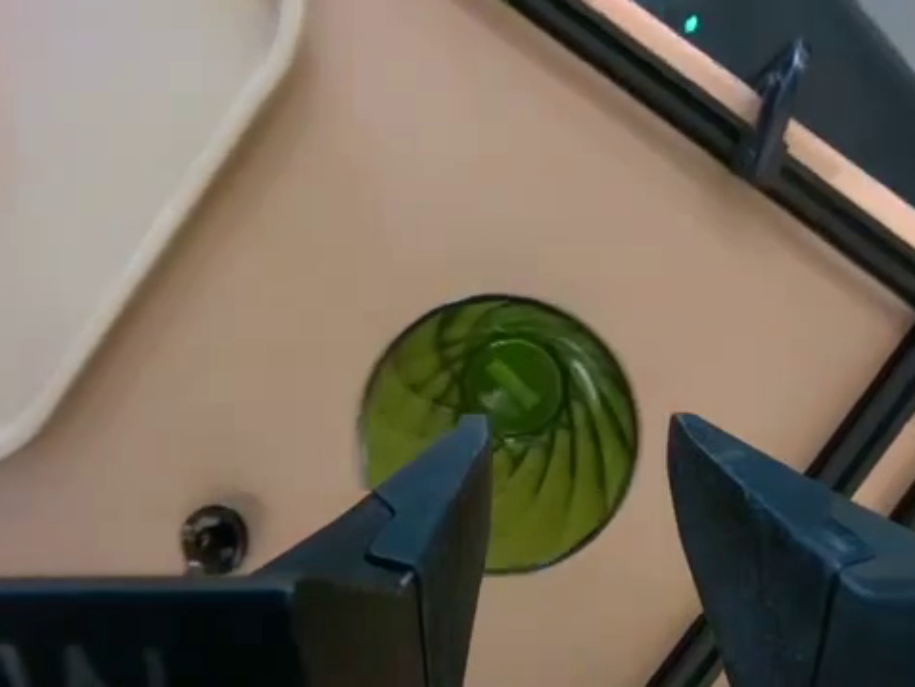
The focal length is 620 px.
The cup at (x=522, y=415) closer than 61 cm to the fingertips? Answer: Yes
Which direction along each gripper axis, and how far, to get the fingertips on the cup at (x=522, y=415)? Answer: Left by 1.9 cm, down by 10.7 cm, forward by 21.9 cm
